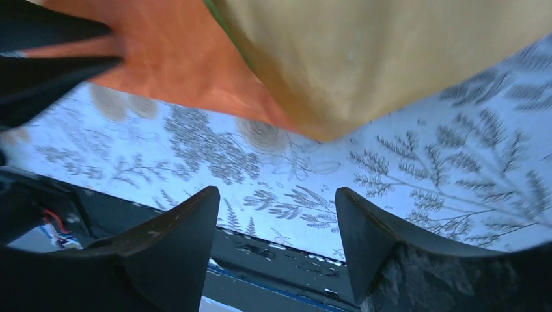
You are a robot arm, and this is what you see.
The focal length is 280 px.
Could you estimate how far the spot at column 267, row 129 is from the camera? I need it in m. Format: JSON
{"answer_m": 0.188}

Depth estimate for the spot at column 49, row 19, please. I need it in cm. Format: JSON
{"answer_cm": 15.8}

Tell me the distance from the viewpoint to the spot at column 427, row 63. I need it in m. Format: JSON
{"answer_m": 0.134}

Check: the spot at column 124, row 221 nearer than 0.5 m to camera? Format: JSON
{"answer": true}

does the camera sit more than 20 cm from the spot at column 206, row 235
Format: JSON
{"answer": false}

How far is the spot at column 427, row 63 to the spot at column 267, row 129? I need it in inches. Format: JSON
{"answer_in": 3.9}

